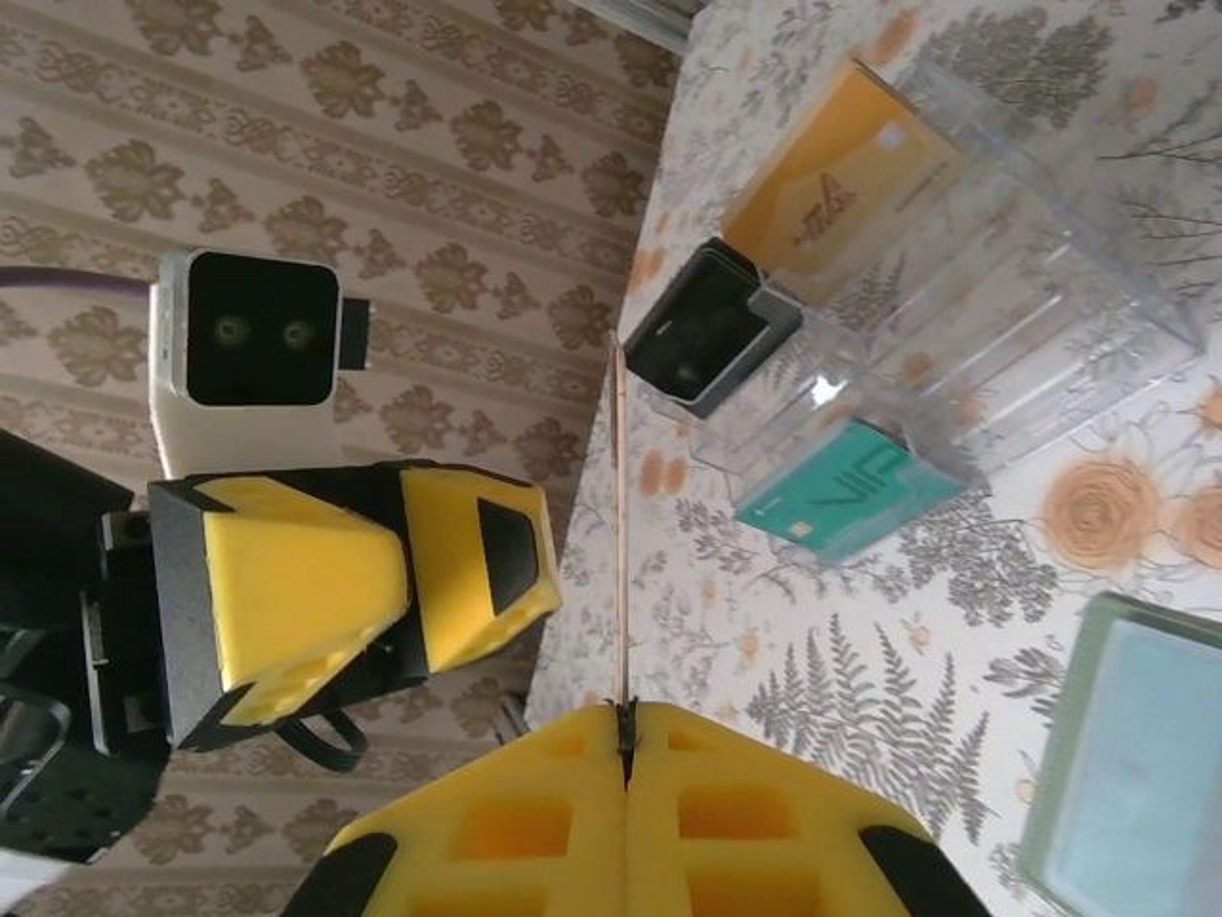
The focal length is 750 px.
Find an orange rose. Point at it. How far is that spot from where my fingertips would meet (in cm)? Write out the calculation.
Where the fingertips would meet: at (626, 742), depth ≈ 9.3 cm
Orange rose: at (1100, 507), depth ≈ 26.7 cm
Ahead = object depth - fingertip depth = 26.7 - 9.3 = 17.4 cm
Right of the fingertips ≈ 17.4 cm
Down from the fingertips ≈ -1.8 cm
Straight-line distance = √(ahead² + right² + down²) = √(17.4² + 17.4² + (-1.8)²) = 24.7 cm
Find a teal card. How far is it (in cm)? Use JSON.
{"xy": [850, 491], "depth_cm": 34.2}
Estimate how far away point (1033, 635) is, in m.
0.28
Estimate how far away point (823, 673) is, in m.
0.38
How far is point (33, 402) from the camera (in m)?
0.60
